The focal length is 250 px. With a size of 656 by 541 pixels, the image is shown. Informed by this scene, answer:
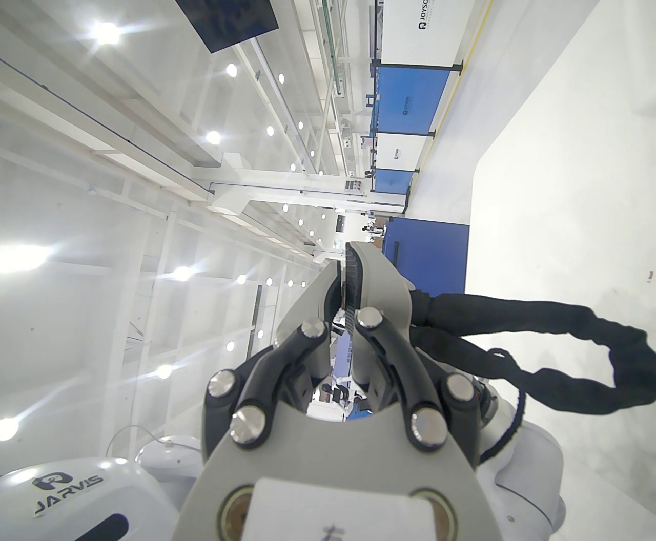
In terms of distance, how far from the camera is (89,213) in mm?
2453

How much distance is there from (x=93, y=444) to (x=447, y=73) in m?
6.157

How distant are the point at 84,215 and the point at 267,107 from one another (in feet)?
11.301

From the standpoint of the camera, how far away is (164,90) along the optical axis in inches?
113.66

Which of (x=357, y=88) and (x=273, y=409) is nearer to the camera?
(x=273, y=409)

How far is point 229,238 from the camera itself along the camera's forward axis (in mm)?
4350

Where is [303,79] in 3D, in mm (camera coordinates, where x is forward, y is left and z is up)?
(4989, 525, 3675)

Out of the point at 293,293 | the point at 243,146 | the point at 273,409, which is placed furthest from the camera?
the point at 293,293

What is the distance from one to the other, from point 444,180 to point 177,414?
16.826ft

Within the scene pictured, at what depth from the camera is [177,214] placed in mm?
3390

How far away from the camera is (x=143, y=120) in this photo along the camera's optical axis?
2.898 metres

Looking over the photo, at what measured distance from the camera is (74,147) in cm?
228.9

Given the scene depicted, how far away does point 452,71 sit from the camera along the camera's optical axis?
3018 millimetres

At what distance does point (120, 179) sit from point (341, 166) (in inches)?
188.44

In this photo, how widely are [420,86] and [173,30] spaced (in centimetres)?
328.1

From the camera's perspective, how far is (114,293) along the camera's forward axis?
8.833 feet

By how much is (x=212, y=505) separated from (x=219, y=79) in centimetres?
485.4

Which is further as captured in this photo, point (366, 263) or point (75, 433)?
point (75, 433)

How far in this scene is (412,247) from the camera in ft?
4.001

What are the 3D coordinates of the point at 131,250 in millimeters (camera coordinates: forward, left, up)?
(2856, 2363, 91)

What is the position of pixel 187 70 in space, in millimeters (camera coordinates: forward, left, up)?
(3148, 1896, 2510)

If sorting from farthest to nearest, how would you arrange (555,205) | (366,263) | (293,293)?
(293,293), (555,205), (366,263)

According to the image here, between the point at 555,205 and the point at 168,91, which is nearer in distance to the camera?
the point at 555,205
